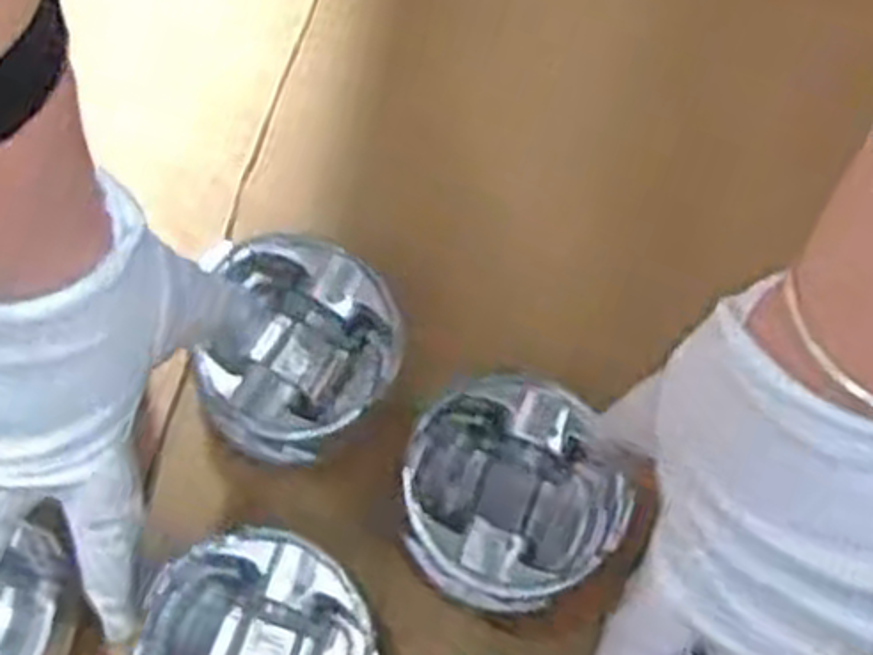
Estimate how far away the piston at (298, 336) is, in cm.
54.3
